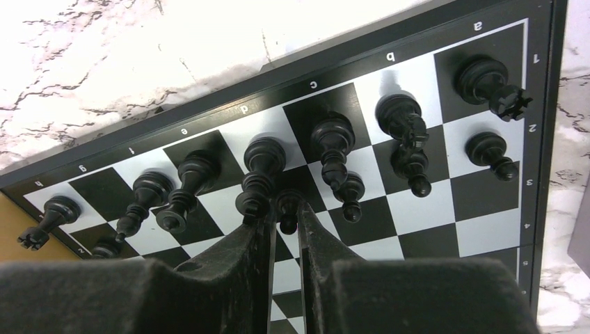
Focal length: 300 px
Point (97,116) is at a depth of 0.156 metres.
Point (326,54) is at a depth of 0.118 metres.
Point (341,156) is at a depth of 0.119 metres.
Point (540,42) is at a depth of 0.111 metres.
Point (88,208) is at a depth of 0.172 metres.
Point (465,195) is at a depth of 0.153 metres.
